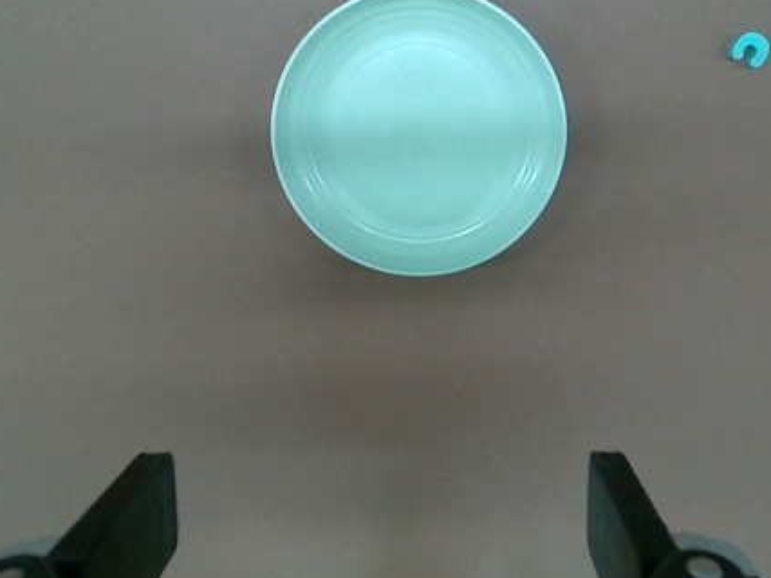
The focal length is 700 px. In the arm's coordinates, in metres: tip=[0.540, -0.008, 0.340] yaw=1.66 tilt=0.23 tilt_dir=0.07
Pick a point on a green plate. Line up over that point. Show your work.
Green plate: pixel (419, 118)
Where the gripper would land: (414, 139)
Offset right in the image ≈ 0.004 m
Offset up in the image ≈ 0.015 m
Image right, in the arm's axes = (cos(yaw), sin(yaw)) = (cos(1.66), sin(1.66)) = (-0.089, 0.996)
Image up, in the arm's axes = (-sin(yaw), cos(yaw)) = (-0.996, -0.089)
Move = offset right * image right + offset up * image up = 0.004 * (-0.089, 0.996) + 0.015 * (-0.996, -0.089) = (-0.015, 0.003) m
New position = tip + move = (0.540, -0.008) + (-0.015, 0.003) = (0.525, -0.005) m
Distance to move = sqrt((-0.015)^2 + 0.003^2) = 0.015 m
Lined up before moving (within 0.02 m)? 0.015 < 0.02, so yes
